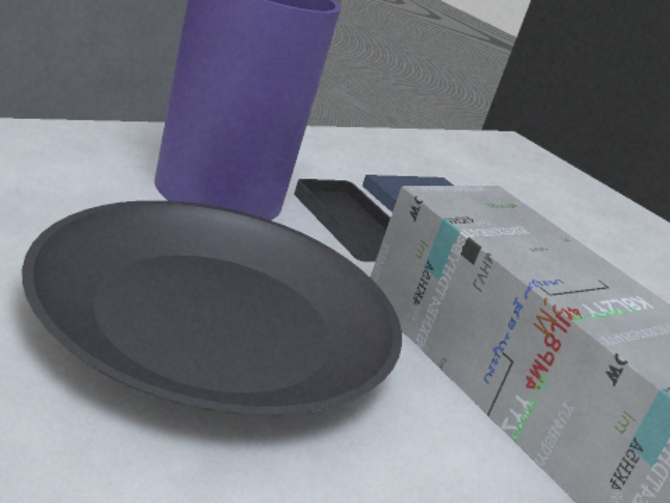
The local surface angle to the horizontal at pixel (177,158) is 89°.
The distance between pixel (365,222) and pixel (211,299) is 16.8 cm.
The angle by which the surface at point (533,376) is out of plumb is 0°.
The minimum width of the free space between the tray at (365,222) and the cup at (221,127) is 1.4 cm.
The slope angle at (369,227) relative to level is 0°.
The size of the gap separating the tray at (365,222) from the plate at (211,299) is 4.3 cm.
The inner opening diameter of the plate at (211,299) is 16.9 cm.
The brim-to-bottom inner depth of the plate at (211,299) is 1.6 cm.
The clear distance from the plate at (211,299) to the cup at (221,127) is 2.2 cm.
